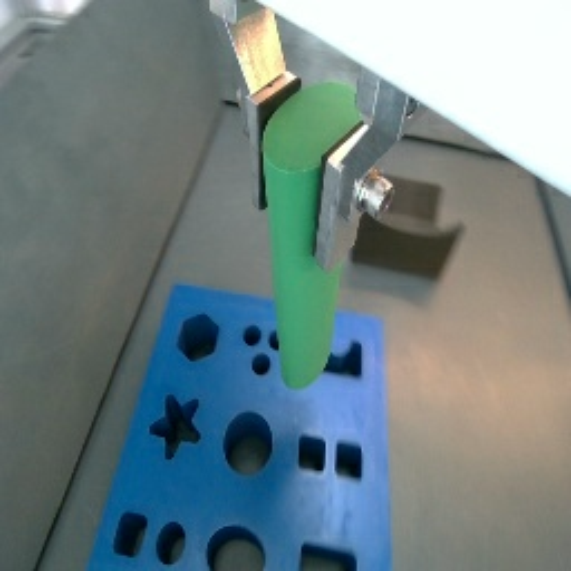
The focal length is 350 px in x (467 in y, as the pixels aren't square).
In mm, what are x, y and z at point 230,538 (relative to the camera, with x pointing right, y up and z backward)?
(-42, -165, -305)

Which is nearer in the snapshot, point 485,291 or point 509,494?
point 509,494

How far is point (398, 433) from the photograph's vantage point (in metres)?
0.363

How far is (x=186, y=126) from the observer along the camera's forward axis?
0.540 metres

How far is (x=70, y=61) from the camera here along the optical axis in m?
0.398

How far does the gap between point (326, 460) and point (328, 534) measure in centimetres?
4.3

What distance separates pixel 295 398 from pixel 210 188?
11.95 inches

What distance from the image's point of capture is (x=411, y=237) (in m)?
0.421

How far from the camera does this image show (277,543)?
27.0 cm

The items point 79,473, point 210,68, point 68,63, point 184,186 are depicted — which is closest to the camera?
point 79,473

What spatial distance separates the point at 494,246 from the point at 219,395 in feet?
1.347

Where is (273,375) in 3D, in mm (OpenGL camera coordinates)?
(-5, -63, -335)

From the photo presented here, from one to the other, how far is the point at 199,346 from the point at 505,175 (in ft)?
1.705

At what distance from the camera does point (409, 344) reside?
0.412m

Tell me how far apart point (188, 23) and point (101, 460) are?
0.523 meters

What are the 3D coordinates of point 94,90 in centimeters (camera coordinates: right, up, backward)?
(-22.2, 17.9, -41.8)

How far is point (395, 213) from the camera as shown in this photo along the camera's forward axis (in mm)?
502

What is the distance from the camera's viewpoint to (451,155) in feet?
1.903

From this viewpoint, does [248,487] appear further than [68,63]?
No

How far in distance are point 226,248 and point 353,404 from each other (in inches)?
9.43

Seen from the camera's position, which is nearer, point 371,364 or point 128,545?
point 128,545

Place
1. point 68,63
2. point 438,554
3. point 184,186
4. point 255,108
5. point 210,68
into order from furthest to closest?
point 210,68
point 184,186
point 68,63
point 438,554
point 255,108

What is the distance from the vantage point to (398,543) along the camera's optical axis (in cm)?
31.6
